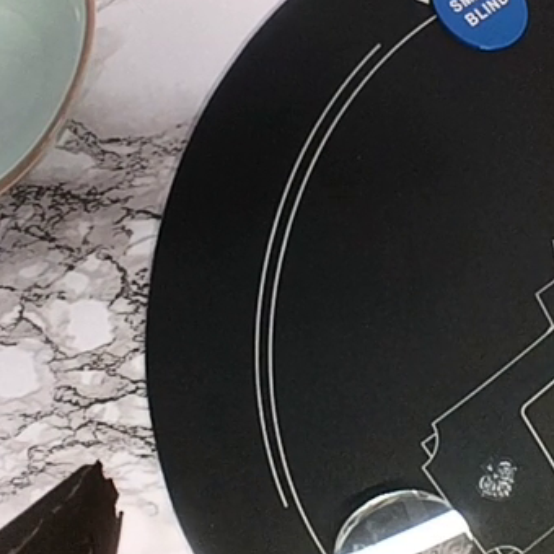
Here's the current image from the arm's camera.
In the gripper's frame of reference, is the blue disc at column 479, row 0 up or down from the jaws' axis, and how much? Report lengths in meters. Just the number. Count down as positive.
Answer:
-0.078
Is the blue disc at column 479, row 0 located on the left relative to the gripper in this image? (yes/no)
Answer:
No
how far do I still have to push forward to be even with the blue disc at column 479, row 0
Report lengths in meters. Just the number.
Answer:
0.202
